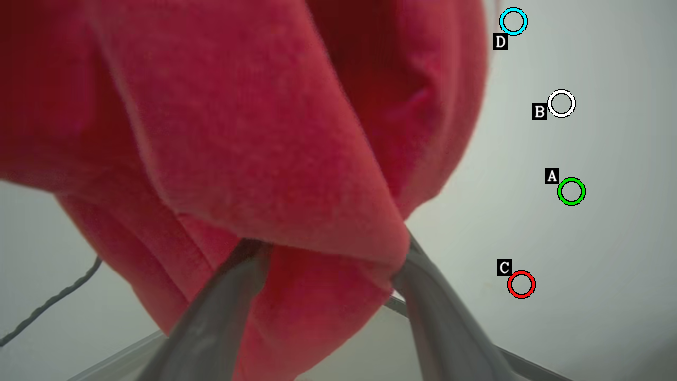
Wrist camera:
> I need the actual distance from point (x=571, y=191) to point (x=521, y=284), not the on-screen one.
21.3 centimeters
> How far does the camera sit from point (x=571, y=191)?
43.3 centimeters
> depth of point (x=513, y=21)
41.3 centimeters
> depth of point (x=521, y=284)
53.5 centimeters
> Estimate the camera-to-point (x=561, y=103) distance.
40.7 centimeters
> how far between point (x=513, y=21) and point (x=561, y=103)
15.7 centimeters
